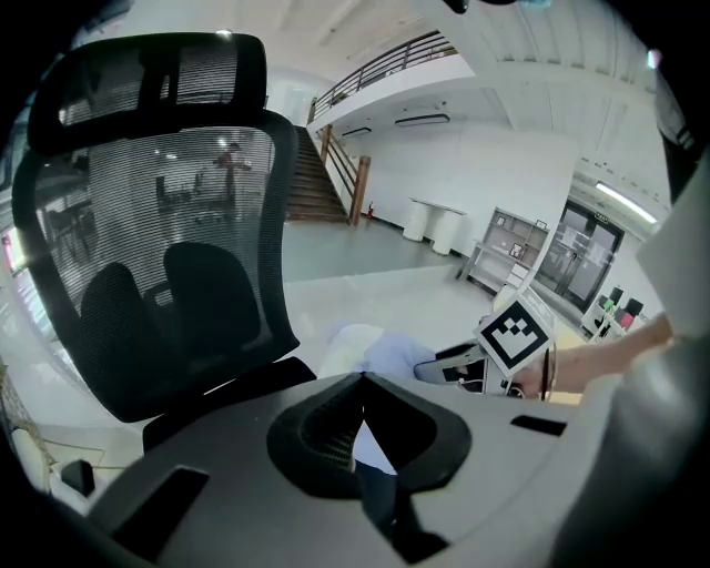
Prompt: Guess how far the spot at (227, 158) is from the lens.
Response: 17.9 cm

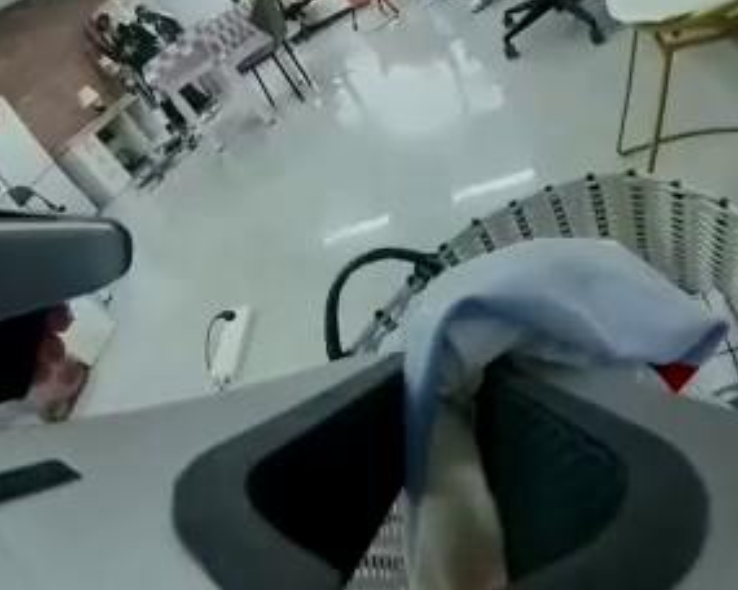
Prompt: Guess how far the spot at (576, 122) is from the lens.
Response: 92.6 cm

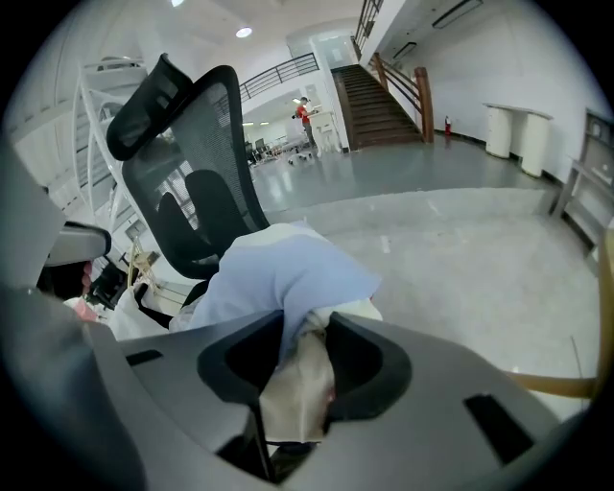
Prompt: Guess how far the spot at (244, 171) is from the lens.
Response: 29.4 cm

